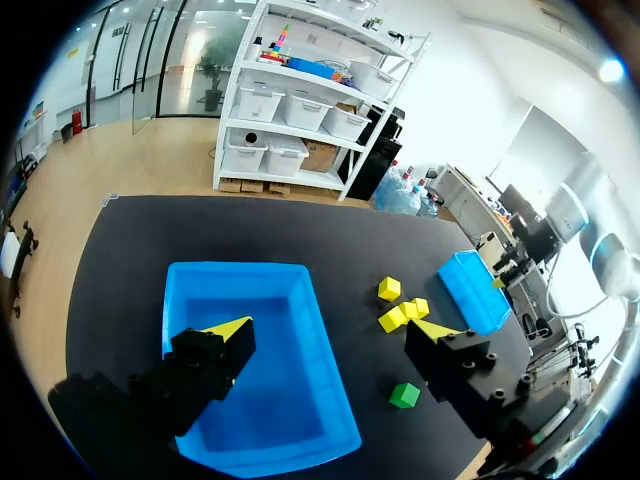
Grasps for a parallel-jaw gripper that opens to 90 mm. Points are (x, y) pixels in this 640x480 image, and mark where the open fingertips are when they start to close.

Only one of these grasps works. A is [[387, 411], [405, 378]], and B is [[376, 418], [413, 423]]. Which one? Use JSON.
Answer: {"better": "A", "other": "misses"}

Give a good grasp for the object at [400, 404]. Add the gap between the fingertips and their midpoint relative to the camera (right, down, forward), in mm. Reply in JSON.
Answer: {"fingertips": [[398, 415], [405, 378]], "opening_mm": 63, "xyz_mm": [110, 230, 243]}

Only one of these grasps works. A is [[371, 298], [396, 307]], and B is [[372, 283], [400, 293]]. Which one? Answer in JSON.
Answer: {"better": "B", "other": "misses"}

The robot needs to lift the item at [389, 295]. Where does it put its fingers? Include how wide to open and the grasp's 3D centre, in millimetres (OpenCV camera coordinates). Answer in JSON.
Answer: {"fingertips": [[375, 283], [398, 299]], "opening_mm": 56, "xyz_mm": [107, 89, 377]}

